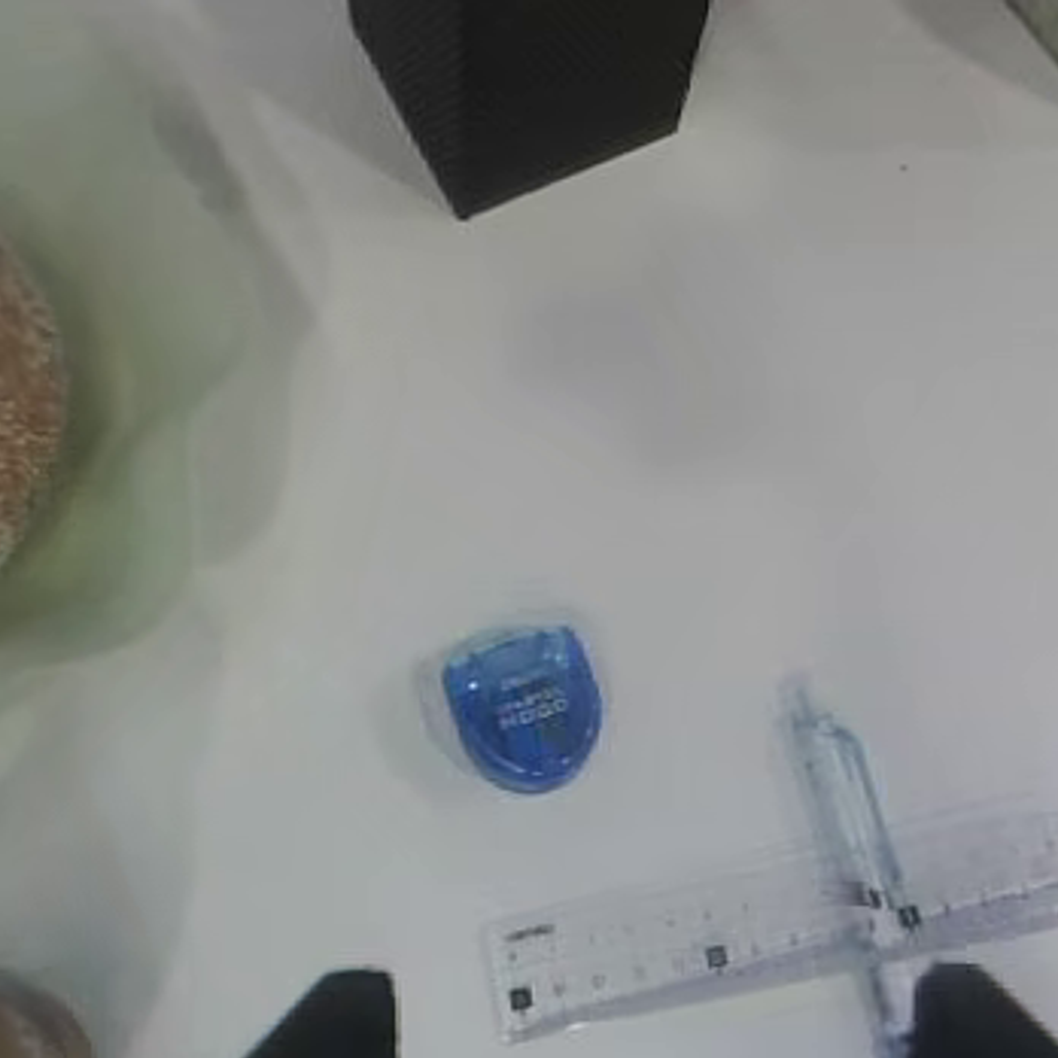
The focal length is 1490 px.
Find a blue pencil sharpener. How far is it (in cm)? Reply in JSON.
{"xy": [521, 685], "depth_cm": 37.2}
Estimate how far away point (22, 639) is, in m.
0.337
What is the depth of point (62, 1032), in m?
0.334
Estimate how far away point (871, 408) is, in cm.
42.2
